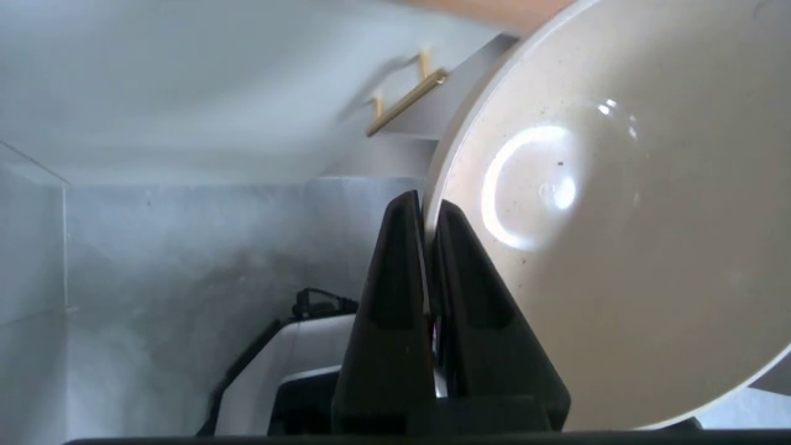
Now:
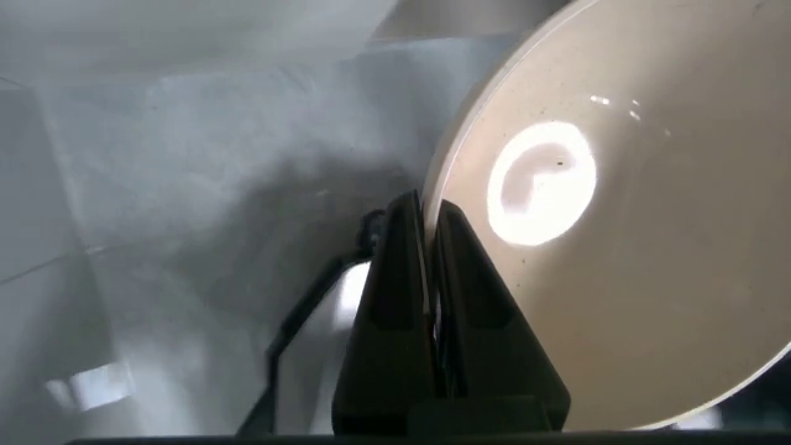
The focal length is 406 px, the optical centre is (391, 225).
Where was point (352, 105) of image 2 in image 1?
[298, 216]
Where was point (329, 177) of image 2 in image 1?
[273, 267]
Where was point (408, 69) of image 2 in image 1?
[341, 195]
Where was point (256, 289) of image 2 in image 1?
[200, 352]
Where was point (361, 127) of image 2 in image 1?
[302, 232]
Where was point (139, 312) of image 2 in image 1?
[95, 364]
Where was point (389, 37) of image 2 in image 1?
[331, 174]
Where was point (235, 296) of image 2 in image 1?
[182, 356]
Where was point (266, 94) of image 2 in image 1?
[235, 202]
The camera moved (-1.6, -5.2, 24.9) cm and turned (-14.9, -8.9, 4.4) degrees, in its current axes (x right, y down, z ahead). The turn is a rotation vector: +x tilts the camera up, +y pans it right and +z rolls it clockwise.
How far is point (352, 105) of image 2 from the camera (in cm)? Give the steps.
Same point in image 1: (298, 216)
Lens distortion: small
With the camera's turn undone = (298, 216) rotated by (14.9, 8.9, -4.4) degrees = (356, 114)
Shift in y = 114 − 105 = 9 px, too small to triangulate
Estimated depth ≈ 70.7 cm
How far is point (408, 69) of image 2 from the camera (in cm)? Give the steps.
Same point in image 1: (341, 195)
Lens distortion: small
With the camera's turn undone = (341, 195) rotated by (14.9, 8.9, -4.4) degrees = (397, 87)
Shift in y = 87 − 69 = 18 px
Pixels from centre = 87 − 225 = -138 px
Depth = (focal length × move down − pixels from centre × move ahead) ÷ shift = (406 × (-5.2) − (-138) × 24.9) ÷ 18 = (-2111.2 − (-3436.2)) ÷ 18 = 1325 ÷ 18 = 73.6 cm
